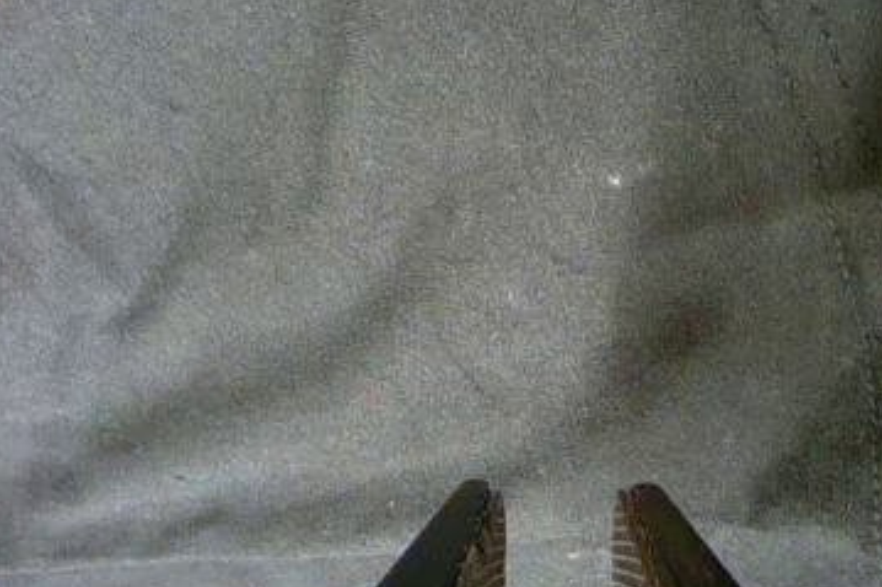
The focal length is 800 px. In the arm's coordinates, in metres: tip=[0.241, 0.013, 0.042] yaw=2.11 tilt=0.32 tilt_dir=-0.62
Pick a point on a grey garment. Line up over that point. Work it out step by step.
Grey garment: pixel (445, 160)
Spot straight below the gripper: (643, 288)
Offset right in the picture: about -0.036 m
Offset up in the picture: about 0.017 m
Picture right, in the arm's axes = (cos(yaw), sin(yaw)) = (cos(2.11), sin(2.11)) = (-0.513, 0.858)
Picture up, in the arm's axes = (-sin(yaw), cos(yaw)) = (-0.858, -0.513)
Move = offset right * picture right + offset up * picture up = -0.036 * (-0.513, 0.858) + 0.017 * (-0.858, -0.513) = (0.004, -0.040) m
New position = tip + move = (0.241, 0.013) + (0.004, -0.040) = (0.245, -0.027) m
Distance to move = sqrt(0.004^2 + (-0.040)^2) = 0.040 m
Already lined up (within 0.02 m)? 0.040 >= 0.02, so no
